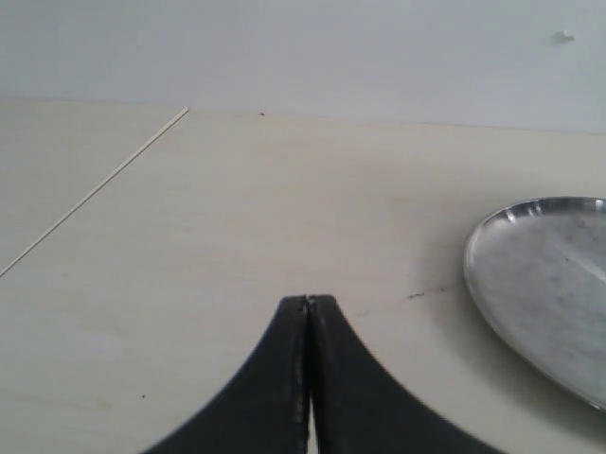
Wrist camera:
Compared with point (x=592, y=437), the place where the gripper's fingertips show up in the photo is higher.
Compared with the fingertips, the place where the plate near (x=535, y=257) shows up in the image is higher.
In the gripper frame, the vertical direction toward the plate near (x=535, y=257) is down.
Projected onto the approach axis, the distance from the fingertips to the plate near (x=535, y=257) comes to 0.265 meters.
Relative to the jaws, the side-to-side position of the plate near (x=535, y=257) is 0.201 meters to the right.
